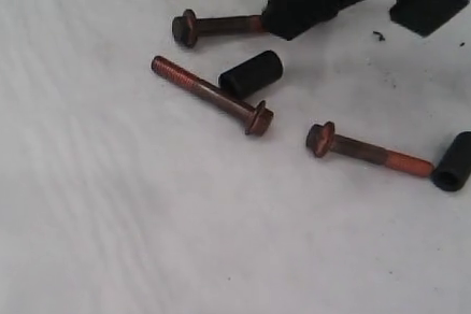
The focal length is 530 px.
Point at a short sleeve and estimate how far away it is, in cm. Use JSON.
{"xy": [250, 74], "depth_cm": 28.9}
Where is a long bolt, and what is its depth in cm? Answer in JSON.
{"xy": [213, 95], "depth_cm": 28.6}
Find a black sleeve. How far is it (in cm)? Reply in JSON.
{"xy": [459, 159], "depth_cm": 29.5}
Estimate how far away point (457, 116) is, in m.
0.32
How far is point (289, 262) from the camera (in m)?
0.27
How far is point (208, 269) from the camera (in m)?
0.26
